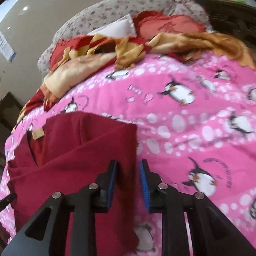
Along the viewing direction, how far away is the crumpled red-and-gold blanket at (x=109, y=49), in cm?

About 26.6 cm

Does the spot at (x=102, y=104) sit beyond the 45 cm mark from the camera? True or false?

False

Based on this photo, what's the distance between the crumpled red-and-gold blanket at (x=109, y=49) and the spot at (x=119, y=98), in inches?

About 7.1 in

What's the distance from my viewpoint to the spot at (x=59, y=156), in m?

About 0.160 m

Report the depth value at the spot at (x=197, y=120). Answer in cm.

About 14.8 cm

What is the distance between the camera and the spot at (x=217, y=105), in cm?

About 14.2 cm

